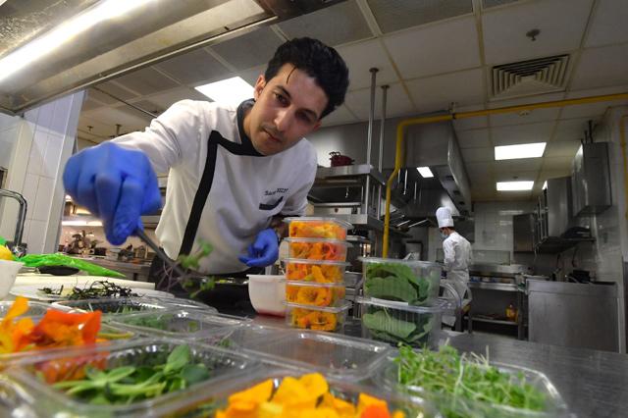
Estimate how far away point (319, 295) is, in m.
1.005
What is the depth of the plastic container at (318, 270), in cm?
102.3
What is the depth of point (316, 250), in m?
1.038
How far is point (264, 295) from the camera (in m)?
1.158
